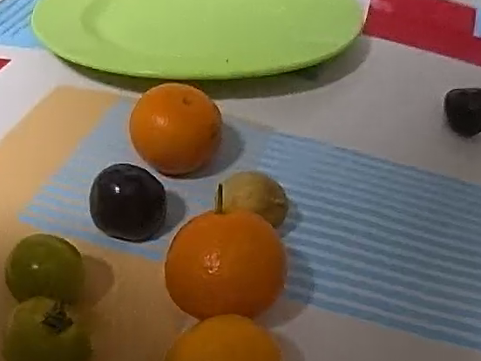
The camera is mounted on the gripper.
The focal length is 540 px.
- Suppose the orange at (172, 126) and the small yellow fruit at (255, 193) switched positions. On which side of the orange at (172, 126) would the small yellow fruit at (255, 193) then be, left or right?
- Left
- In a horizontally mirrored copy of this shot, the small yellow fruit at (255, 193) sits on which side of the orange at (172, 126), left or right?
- Left
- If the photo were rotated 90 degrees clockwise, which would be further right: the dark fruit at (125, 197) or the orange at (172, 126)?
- The orange
